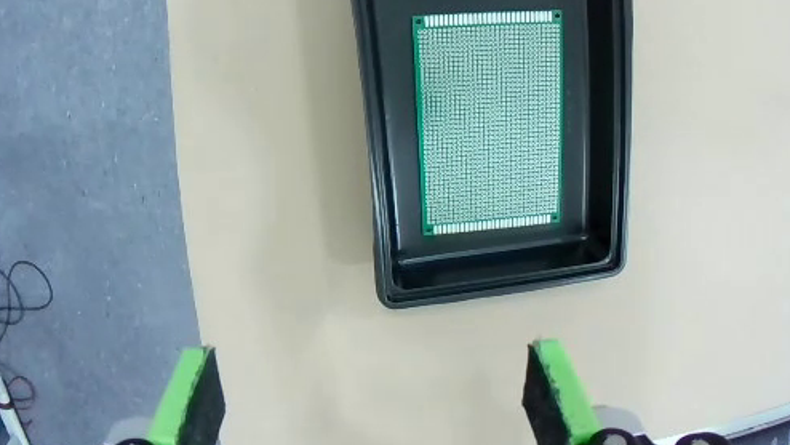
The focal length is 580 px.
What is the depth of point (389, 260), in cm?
29.1
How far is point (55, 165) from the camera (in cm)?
118.4
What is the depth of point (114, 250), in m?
1.254
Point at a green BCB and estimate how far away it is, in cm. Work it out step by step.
Position in the image: (488, 122)
Edge pixels: (487, 13), (493, 229)
Size in the image = √((493 - 487)² + (229 - 13)²) = 216 px
Real size ≈ 11.9 cm
Distance = focal length · real size / size in the image = 580 · 11.9 / 216 = 32.0 cm
